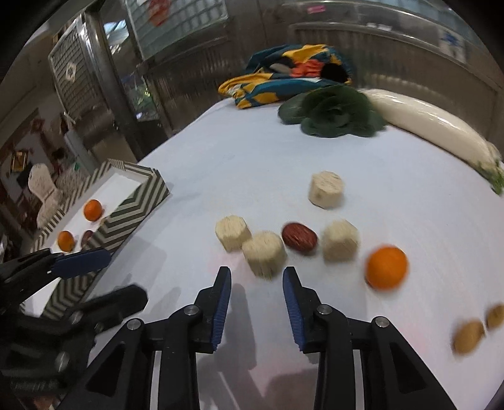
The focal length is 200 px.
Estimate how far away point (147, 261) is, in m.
0.166
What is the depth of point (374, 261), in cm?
10.7
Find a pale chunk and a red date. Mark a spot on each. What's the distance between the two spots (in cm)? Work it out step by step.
Pale chunk: pixel (265, 257), depth ≈ 12.7 cm
Red date: pixel (299, 237), depth ≈ 13.7 cm
Difference across the image ≈ 2.8 cm
Depth difference = 13.7 − 12.7 = 1.0 cm
Straight-line distance = √(difference across the image² + depth difference²) = √(2.8² + 1.0²) = 3.0 cm
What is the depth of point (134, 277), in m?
0.157
